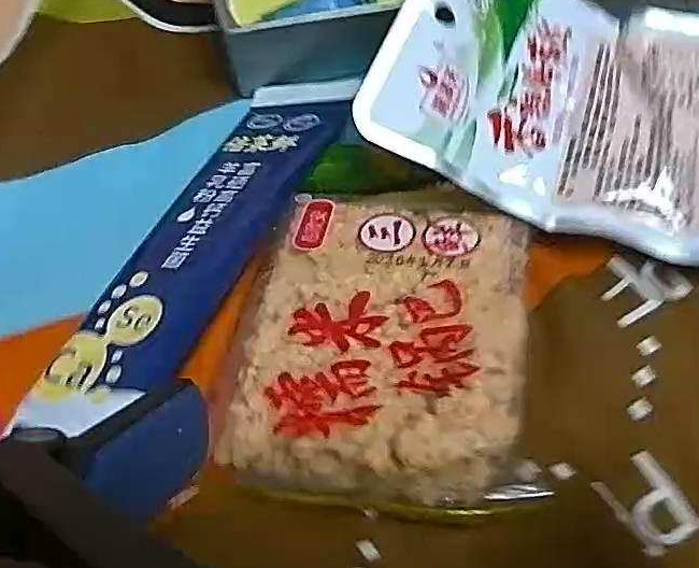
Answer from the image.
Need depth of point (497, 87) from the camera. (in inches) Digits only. 9.4
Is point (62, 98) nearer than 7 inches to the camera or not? no
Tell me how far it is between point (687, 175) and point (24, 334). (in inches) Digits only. 8.0
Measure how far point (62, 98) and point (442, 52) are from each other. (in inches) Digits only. 5.4
